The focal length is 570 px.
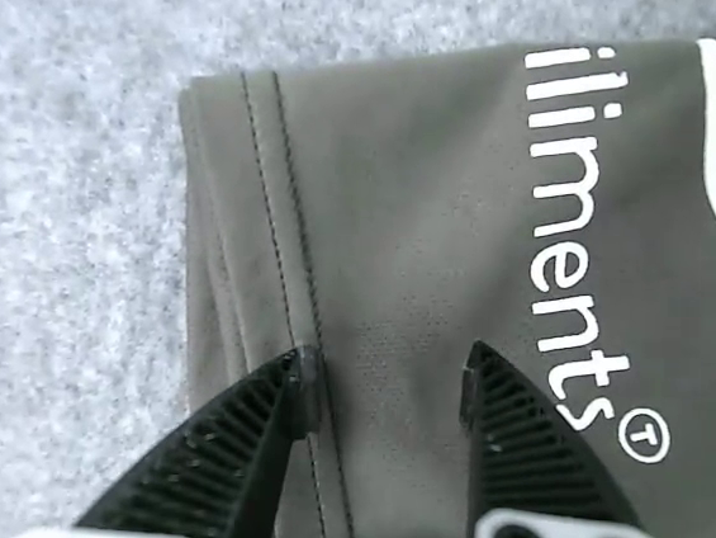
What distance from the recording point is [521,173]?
0.124 m

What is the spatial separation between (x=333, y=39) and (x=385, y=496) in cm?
10.3

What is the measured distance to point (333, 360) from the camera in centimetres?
12.7

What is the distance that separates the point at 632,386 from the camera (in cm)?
12.7

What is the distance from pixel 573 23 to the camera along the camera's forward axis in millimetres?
129

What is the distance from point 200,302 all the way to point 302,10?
0.069 meters

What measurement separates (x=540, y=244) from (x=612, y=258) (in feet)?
0.052

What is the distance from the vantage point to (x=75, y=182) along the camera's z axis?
13.2 centimetres

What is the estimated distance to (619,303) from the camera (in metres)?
0.127

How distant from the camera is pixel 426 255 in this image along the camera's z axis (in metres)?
0.126

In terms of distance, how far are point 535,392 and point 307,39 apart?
0.089 m

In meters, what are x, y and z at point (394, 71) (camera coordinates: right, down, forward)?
(0.008, -0.043, 0.125)

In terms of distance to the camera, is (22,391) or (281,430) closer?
(281,430)

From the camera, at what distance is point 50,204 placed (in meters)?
0.133

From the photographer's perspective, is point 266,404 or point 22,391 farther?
point 22,391

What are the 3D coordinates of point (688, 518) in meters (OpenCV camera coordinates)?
(0.072, 0.054, 0.128)

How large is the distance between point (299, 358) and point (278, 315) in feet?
0.035

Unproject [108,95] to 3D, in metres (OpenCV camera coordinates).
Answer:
(-0.057, -0.039, 0.130)

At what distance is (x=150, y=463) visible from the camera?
90 millimetres

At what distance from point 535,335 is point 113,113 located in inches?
4.21
